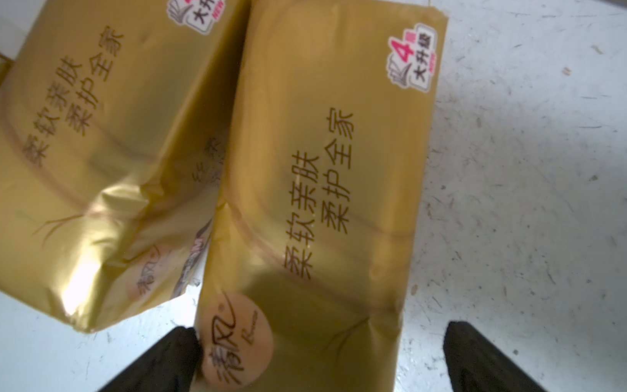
When the point at (363, 87) and the point at (423, 196) are compared by distance to the camera, the closer is the point at (363, 87).
Comparing how far the point at (555, 251) and the point at (35, 232) are from the camera, the nearer is the point at (35, 232).
From the viewpoint of this photo, the point at (39, 287) is 9.7 cm away.
